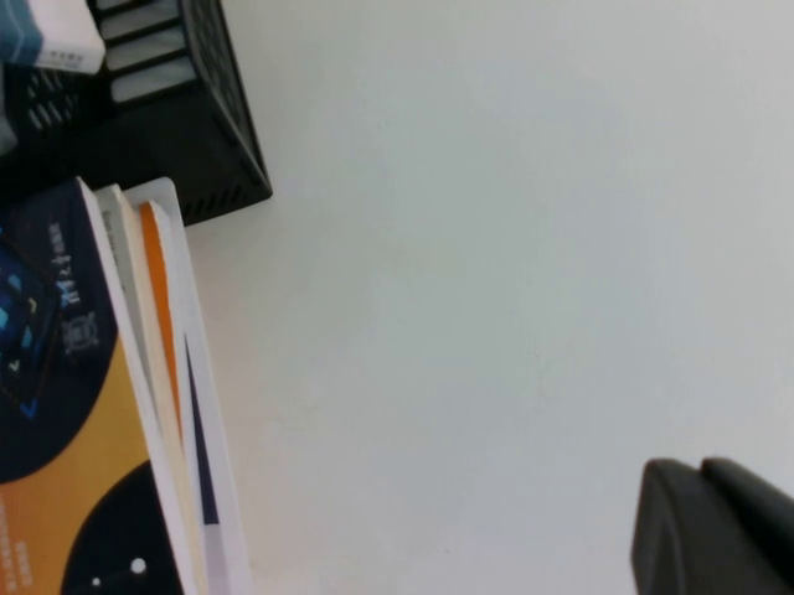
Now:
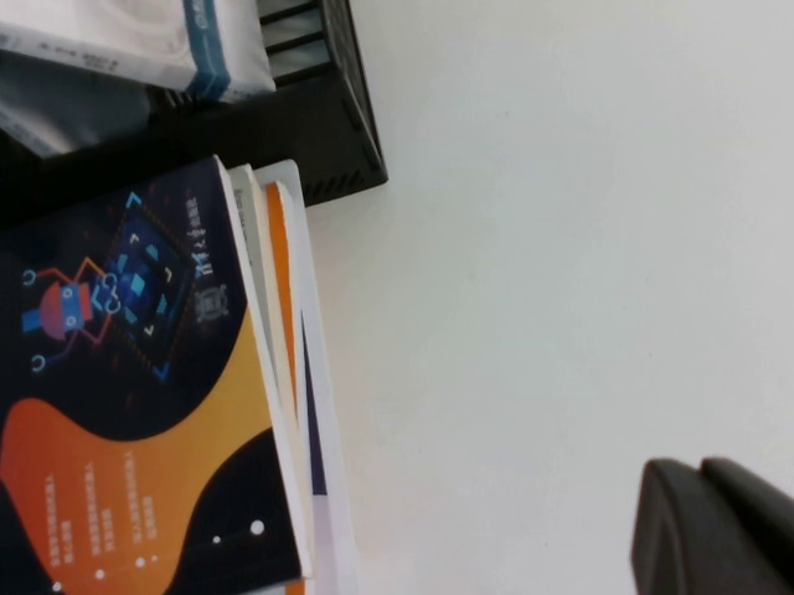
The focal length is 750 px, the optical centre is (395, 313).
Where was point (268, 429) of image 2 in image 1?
[146, 462]
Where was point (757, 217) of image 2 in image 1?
[629, 215]
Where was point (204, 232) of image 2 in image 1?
[69, 258]
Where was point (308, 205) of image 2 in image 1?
[188, 223]
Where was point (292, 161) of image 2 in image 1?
[167, 179]
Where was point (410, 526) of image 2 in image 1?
[310, 544]
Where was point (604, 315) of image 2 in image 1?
[491, 318]
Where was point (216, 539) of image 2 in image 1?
[95, 581]
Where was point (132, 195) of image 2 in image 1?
out of view
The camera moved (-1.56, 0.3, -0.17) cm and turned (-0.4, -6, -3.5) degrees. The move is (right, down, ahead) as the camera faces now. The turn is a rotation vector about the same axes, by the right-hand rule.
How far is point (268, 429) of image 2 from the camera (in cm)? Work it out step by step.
Match in image 1: (146, 462)
Lens distortion: small
Without the rotation = (146, 462) rotated by (0.4, 6, 3.5) degrees = (223, 440)
Disparity in x = 223 − 268 = -45 px
Pixels from centre = 223 − 395 = -172 px
Depth = (focal length × move right − pixels from centre × move ahead) ÷ disparity = (750 × (-1.56) − (-172) × (-0.17)) ÷ (-45) = (-1170 − 29.24) ÷ (-45) = -1199.24 ÷ (-45) = 26.6 cm
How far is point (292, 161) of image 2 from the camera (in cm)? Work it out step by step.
Match in image 1: (167, 179)
Lens distortion: small
Without the rotation = (167, 179) rotated by (0.4, 6, 3.5) degrees = (259, 166)
Disparity in x = 259 − 292 = -33 px
Pixels from centre = 259 − 395 = -136 px
Depth = (focal length × move right − pixels from centre × move ahead) ÷ disparity = (750 × (-1.56) − (-136) × (-0.17)) ÷ (-33) = (-1170 − 23.12) ÷ (-33) = -1193.12 ÷ (-33) = 36.2 cm
